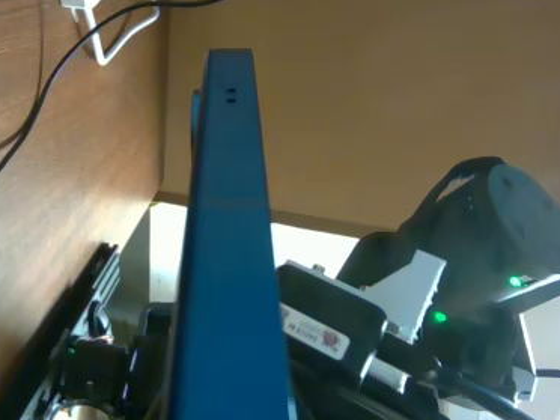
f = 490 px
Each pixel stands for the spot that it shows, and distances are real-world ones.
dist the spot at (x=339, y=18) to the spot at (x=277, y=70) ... 5.1 inches.
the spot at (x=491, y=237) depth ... 8.8 inches.
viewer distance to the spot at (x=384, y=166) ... 35.3 inches.
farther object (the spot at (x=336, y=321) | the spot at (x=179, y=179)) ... The spot at (x=179, y=179).
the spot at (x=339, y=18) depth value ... 31.4 inches.
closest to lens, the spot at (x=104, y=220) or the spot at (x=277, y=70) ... The spot at (x=104, y=220).
